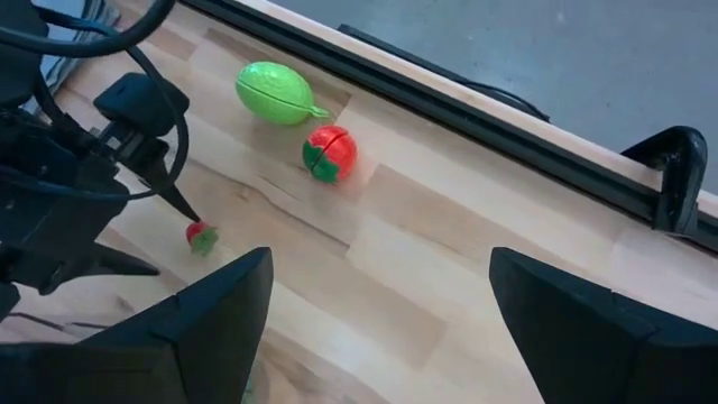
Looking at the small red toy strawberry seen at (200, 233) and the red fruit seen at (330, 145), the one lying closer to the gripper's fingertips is the red fruit.
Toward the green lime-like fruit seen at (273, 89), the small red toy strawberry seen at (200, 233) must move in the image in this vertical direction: up.
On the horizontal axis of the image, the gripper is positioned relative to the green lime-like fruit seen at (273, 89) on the right.
